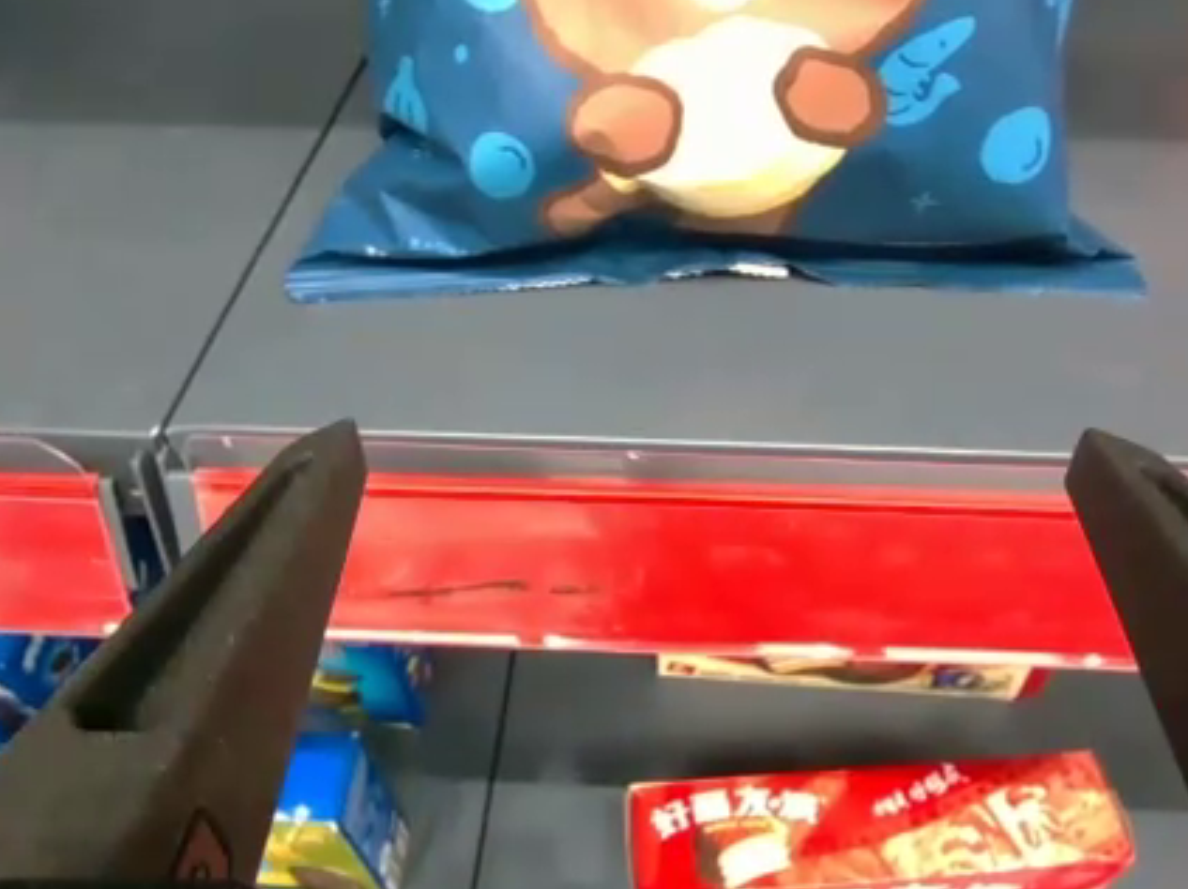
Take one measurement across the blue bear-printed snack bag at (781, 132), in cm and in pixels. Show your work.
True size ≈ 15.7 cm
Opposite edges: (384, 138), (1063, 129)
Apparent size = √((1063 - 384)² + (138 - 129)²) = 679 px
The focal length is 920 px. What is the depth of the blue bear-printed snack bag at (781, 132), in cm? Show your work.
Distance = focal length · true size / apparent size = 920 · 15.7 / 679 = 21.3 cm
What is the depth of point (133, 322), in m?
0.23
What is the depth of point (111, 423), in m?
0.21
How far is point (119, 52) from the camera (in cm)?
32.8
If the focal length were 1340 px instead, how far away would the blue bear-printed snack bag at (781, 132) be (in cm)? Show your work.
Distance = focal length · true size / apparent size = 1340 · 15.7 / 679 = 31.0 cm
